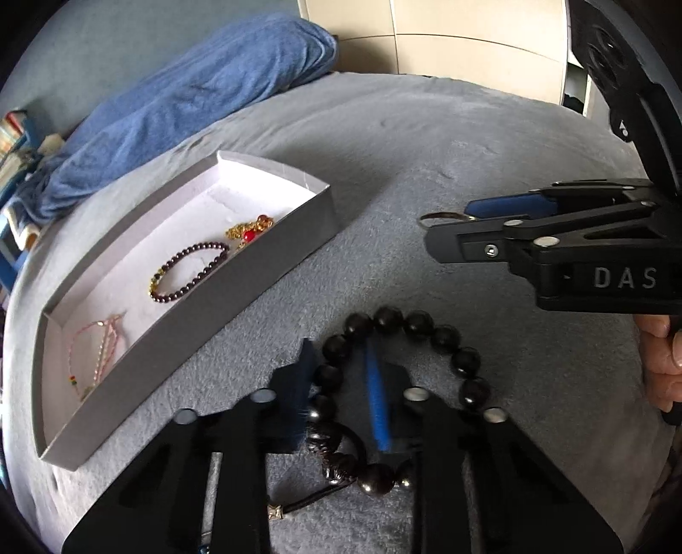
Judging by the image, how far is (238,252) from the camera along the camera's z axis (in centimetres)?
12.5

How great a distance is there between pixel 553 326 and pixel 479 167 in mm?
178

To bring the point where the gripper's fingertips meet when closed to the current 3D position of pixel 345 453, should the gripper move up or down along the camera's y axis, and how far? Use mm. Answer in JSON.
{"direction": "down", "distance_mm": 36}

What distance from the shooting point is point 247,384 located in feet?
0.389

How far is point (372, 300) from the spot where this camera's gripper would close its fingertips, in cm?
3.2

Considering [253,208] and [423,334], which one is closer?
[423,334]

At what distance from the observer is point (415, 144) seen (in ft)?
0.861

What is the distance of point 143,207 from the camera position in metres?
0.213

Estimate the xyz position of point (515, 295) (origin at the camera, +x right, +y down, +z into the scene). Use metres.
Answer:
(0.099, 0.008, 0.126)

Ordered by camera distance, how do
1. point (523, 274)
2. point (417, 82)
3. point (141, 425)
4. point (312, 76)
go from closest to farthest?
point (523, 274) → point (141, 425) → point (417, 82) → point (312, 76)

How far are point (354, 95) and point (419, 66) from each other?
3.066ft

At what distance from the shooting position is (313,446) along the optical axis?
0.088m

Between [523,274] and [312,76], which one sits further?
[312,76]

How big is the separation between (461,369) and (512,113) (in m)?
0.478

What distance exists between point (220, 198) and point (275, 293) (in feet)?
0.491

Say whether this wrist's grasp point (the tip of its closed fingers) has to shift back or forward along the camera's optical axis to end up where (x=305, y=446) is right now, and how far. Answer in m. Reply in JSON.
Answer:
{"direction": "back", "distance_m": 0.034}

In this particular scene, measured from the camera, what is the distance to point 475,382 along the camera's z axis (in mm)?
97

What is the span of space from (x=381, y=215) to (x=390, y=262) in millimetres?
47

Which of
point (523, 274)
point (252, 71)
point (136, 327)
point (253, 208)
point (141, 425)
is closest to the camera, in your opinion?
point (523, 274)

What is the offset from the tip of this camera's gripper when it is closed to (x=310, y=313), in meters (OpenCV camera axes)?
(-0.017, -0.018, 0.011)

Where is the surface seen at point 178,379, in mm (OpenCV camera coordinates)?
(-94, 57, 123)

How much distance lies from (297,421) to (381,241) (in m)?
0.126

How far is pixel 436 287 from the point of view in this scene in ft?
0.457

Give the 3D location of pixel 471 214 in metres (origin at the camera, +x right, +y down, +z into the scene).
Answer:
(0.080, -0.042, 0.144)

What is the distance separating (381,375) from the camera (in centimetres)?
9.1

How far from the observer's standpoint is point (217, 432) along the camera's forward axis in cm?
6.3
